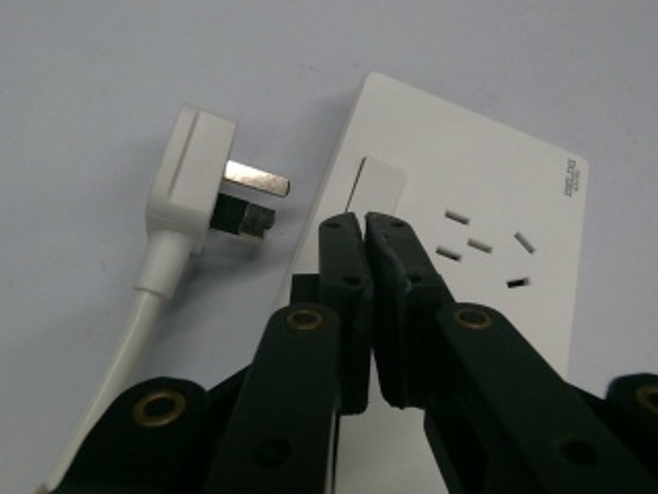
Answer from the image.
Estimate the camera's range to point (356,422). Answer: ~4.4 inches.
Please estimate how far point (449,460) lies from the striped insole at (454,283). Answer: This image doesn't seem to have a striped insole in it.
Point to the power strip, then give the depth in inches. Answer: (500,186), 5.6 inches
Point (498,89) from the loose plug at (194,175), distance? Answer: ~5.4 inches.
